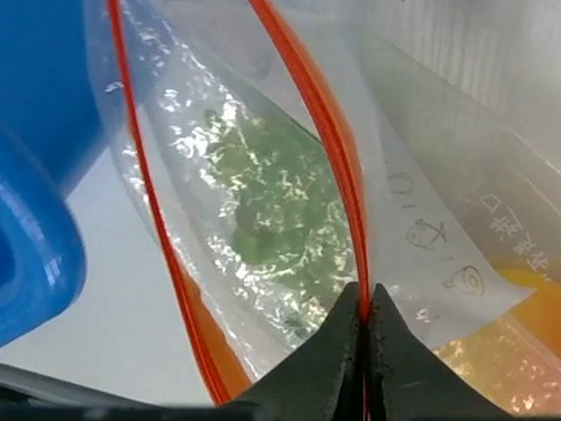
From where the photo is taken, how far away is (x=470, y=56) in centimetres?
21.6

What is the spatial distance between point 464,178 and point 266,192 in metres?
0.08

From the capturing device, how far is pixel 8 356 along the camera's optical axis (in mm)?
492

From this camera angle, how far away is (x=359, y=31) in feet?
0.74

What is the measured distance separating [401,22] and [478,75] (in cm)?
3.5

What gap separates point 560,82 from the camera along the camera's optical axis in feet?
0.69

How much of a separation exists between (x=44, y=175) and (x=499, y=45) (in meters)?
0.16

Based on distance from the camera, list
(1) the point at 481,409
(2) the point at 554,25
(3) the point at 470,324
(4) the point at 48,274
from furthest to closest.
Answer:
(3) the point at 470,324
(2) the point at 554,25
(4) the point at 48,274
(1) the point at 481,409

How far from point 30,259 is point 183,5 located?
117 millimetres

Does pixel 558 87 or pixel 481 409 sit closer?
pixel 481 409

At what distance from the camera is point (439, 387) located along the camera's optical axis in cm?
9.1

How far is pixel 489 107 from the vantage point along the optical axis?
0.22 m

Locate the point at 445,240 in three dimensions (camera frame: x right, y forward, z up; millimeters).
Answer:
(68, 244, -11)

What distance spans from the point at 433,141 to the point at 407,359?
0.15m

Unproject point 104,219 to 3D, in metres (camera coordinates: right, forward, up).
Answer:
(-0.099, 0.349, -0.004)

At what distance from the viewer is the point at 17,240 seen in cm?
15.3

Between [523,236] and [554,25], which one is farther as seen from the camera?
[523,236]

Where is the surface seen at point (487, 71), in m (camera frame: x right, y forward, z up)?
(0.076, 0.216, 0.052)

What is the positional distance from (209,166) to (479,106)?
0.11m

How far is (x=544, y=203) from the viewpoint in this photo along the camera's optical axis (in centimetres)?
23.4

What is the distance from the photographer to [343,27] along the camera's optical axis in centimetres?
22.5

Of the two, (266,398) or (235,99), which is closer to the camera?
(266,398)

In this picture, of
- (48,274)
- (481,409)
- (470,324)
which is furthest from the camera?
(470,324)
